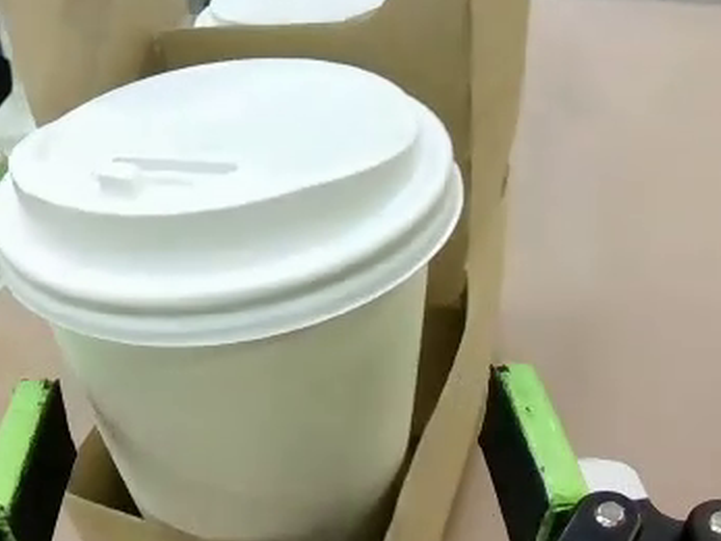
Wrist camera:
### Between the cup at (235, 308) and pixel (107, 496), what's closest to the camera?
Pretty sure it's the cup at (235, 308).

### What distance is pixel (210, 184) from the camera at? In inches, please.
Pixel (210, 184) sits about 4.4 inches away.

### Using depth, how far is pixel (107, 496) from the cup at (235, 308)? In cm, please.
I get 11.7 centimetres.

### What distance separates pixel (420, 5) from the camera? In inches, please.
It's roughly 6.9 inches from the lens.

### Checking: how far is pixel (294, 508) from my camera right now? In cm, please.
Its depth is about 15.0 centimetres.

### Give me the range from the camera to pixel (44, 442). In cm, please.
I'd say 12.0 centimetres.

